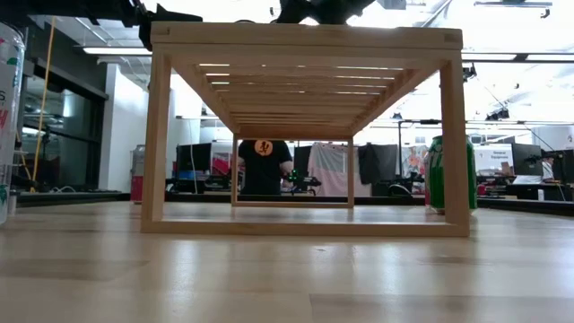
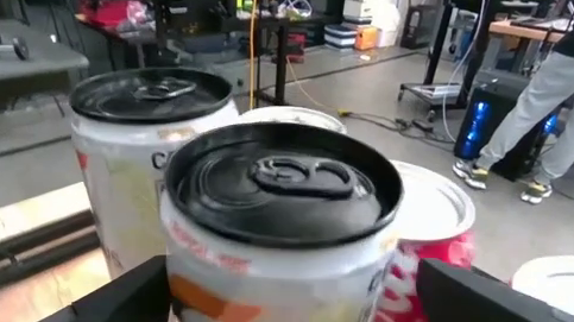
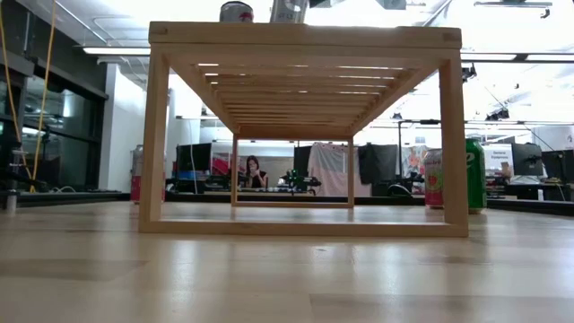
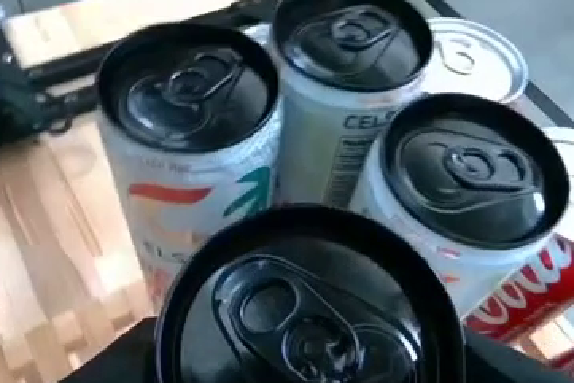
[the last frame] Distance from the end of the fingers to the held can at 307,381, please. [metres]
About 0.026 meters
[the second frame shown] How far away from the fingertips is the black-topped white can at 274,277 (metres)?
About 0.039 meters
